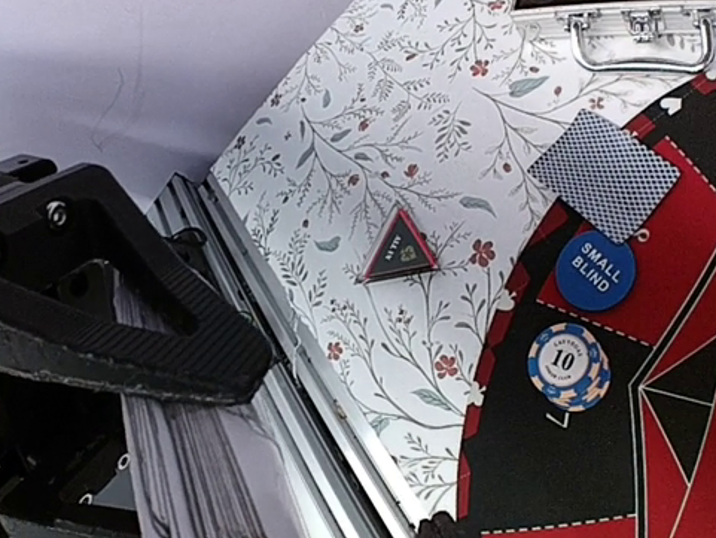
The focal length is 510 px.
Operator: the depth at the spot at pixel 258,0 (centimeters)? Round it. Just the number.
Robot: 54
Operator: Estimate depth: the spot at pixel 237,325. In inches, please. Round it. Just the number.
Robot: 4
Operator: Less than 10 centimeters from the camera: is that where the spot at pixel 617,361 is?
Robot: No
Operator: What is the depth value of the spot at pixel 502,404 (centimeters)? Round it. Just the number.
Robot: 28
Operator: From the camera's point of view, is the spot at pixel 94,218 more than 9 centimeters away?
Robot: Yes
